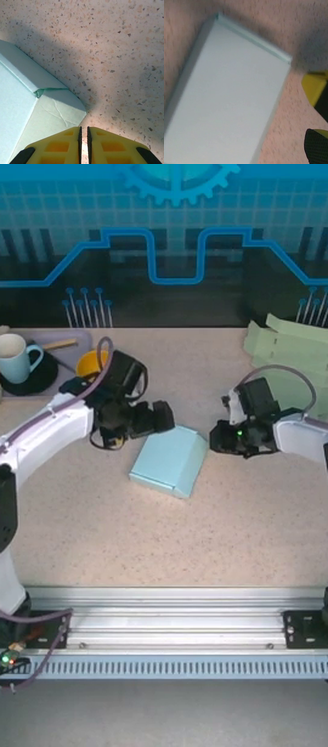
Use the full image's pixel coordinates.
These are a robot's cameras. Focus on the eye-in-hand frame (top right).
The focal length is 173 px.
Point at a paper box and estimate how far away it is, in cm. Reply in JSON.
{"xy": [227, 100], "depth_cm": 17.4}
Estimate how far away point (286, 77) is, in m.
0.198
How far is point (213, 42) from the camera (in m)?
0.161
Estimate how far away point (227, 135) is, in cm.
17.9
